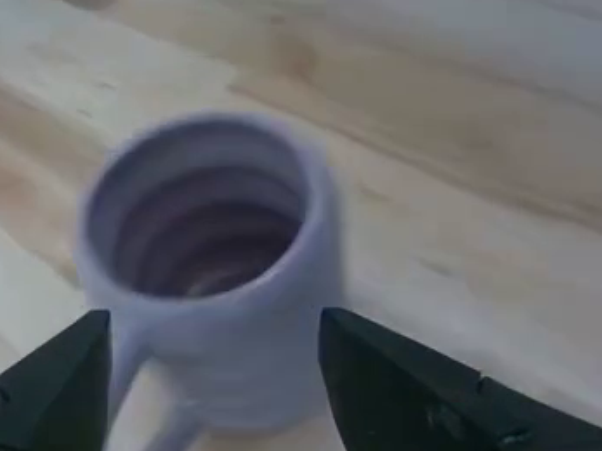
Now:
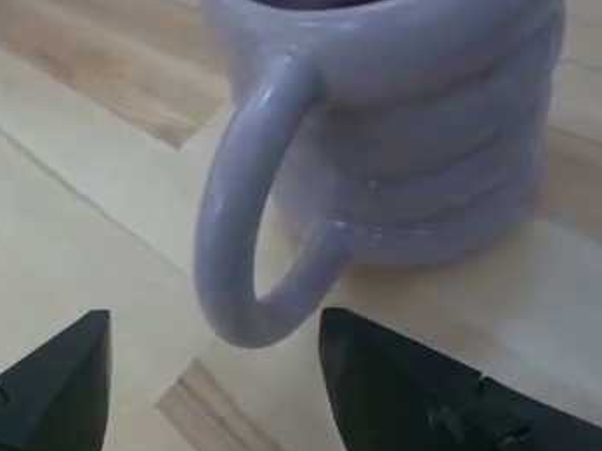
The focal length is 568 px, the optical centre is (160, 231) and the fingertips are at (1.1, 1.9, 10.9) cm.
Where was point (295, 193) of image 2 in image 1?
[153, 385]
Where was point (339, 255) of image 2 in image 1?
[195, 423]
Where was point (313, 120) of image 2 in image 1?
[154, 359]
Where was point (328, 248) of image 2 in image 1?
[185, 419]
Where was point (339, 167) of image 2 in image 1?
[178, 378]
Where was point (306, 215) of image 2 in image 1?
[163, 398]
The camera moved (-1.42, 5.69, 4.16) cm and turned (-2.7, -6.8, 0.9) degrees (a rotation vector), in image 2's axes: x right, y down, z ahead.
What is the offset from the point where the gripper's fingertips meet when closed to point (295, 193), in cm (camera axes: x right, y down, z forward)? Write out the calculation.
Match in image 1: (153, 385)
Lens distortion: small
With the camera's turn undone = (153, 385) rotated by (2.7, 6.8, -0.9) degrees = (223, 357)
Parallax in y = 357 − 193 = 164 px
Pixels from centre = 357 − 231 = 126 px
Depth = (focal length × move down − pixels from centre × move ahead) ÷ parallax = (568 × 5.69 − 126 × 4.16) ÷ 164 = (3231.92 − 524.16) ÷ 164 = 2707.76 ÷ 164 = 16.5 cm
Right of the camera = (x − centre x) × depth ÷ focal length = (295 − 160) × 16.5 ÷ 568 = 3.9 cm
Down from the camera = (y − centre y) × depth ÷ focal length = (193 − 231) × 16.5 ÷ 568 = -1.1 cm
From the fingertips = (right, down, depth) − fingertips = (3.9, -1.1, 16.5) − (1.1, 1.9, 10.9) = (2.8, -3.0, 5.6) cm
Between the fingers? no
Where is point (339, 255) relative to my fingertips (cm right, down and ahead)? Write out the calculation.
Match in image 1: (195, 423)
Lens distortion: small
With the camera's turn undone = (195, 423) rotated by (2.7, 6.8, -0.9) degrees = (265, 395)
Parallax in y = 395 − 255 = 140 px
Pixels from centre = 395 − 231 = 164 px
Depth = (focal length × move down − pixels from centre × move ahead) ÷ parallax = (568 × 5.69 − 164 × 4.16) ÷ 140 = (3231.92 − 682.24) ÷ 140 = 2549.68 ÷ 140 = 18.2 cm
Right of the camera = (x − centre x) × depth ÷ focal length = (339 − 160) × 18.2 ÷ 568 = 5.7 cm
Down from the camera = (y − centre y) × depth ÷ focal length = (255 − 231) × 18.2 ÷ 568 = 0.8 cm
From the fingertips = (right, down, depth) − fingertips = (5.7, 0.8, 18.2) − (1.1, 1.9, 10.9) = (4.6, -1.1, 7.3) cm
Between the fingers? no
